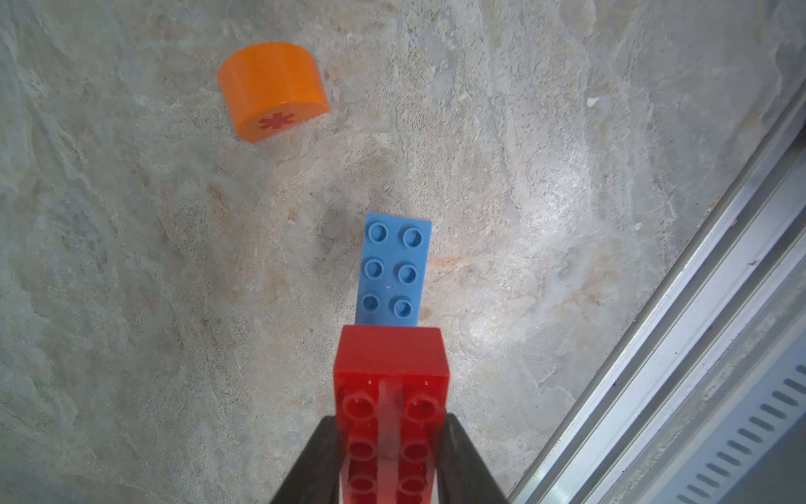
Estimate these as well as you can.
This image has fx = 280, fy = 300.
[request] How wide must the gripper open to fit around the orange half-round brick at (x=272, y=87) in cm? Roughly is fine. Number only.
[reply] 6
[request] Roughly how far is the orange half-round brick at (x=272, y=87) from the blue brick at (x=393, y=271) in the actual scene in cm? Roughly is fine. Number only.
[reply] 12
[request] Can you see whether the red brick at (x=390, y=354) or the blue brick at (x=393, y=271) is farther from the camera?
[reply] blue brick
